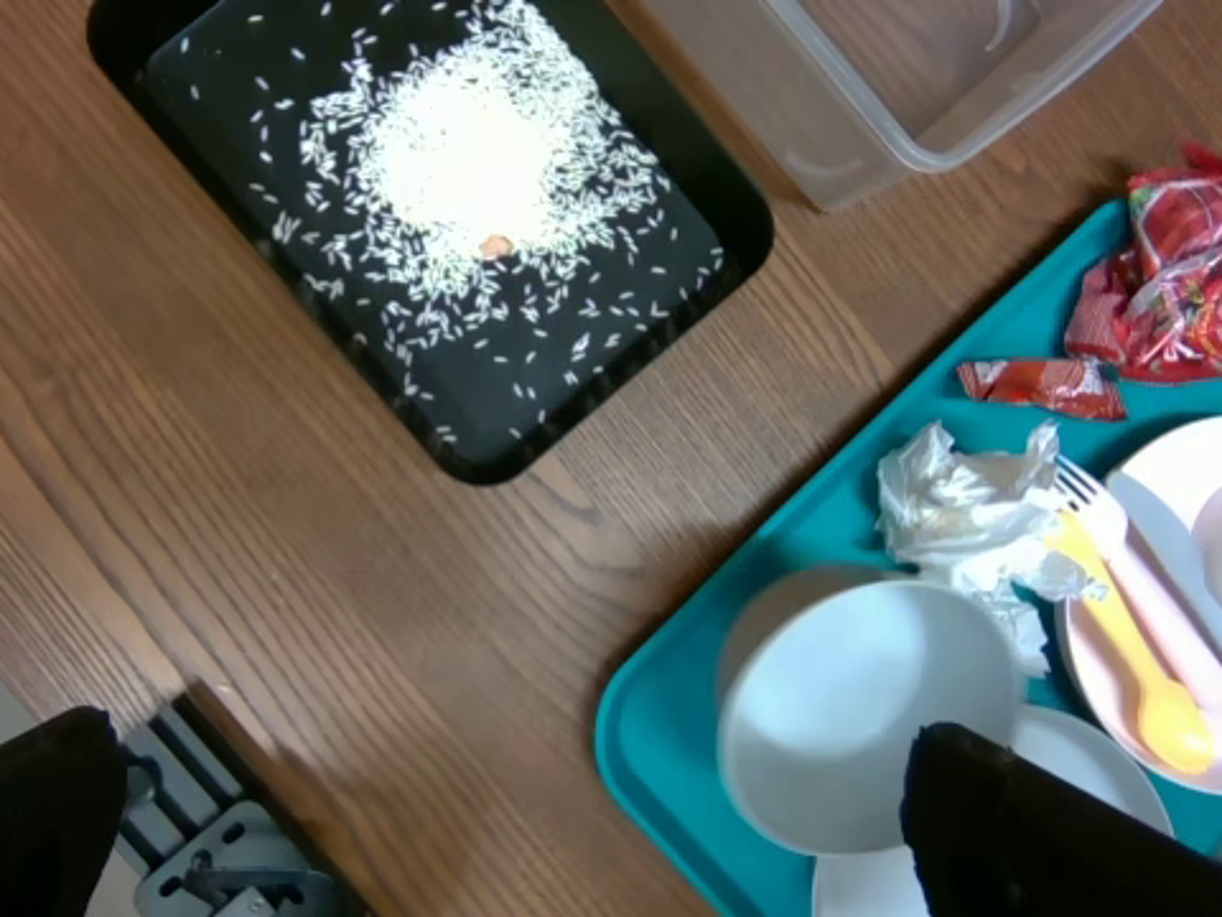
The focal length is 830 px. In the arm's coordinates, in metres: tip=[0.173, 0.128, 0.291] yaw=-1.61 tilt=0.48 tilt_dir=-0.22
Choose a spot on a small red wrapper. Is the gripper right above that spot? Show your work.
Small red wrapper: pixel (1065, 385)
Where the gripper would land: (453, 540)
Offset right in the image ~ 0.290 m
Offset up in the image ~ 0.077 m
Image right, in the arm's axes = (cos(yaw), sin(yaw)) = (cos(-1.61), sin(-1.61)) = (-0.039, -0.999)
Image up, in the arm's axes = (-sin(yaw), cos(yaw)) = (0.999, -0.039)
Move = offset right * image right + offset up * image up = 0.290 * (-0.039, -0.999) + 0.077 * (0.999, -0.039) = (0.066, -0.293) m
New position = tip + move = (0.173, 0.128) + (0.066, -0.293) = (0.239, -0.165) m
Distance to move = sqrt(0.066**2 + (-0.293)**2) = 0.300 m
Lined up (within 0.02 m)? 0.300 >= 0.02, so no
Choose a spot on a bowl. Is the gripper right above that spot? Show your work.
Bowl: pixel (866, 653)
Where the gripper would land: (453, 540)
Offset right in the image ~ 0.179 m
Offset up in the image ~ -0.044 m
Image right, in the arm's axes = (cos(yaw), sin(yaw)) = (cos(-1.61), sin(-1.61)) = (-0.039, -0.999)
Image up, in the arm's axes = (-sin(yaw), cos(yaw)) = (0.999, -0.039)
Move = offset right * image right + offset up * image up = 0.179 * (-0.039, -0.999) + (-0.044) * (0.999, -0.039) = (-0.051, -0.177) m
New position = tip + move = (0.173, 0.128) + (-0.051, -0.177) = (0.122, -0.049) m
Distance to move = sqrt((-0.051)**2 + (-0.177)**2) = 0.184 m
Lined up (within 0.02 m)? 0.184 >= 0.02, so no
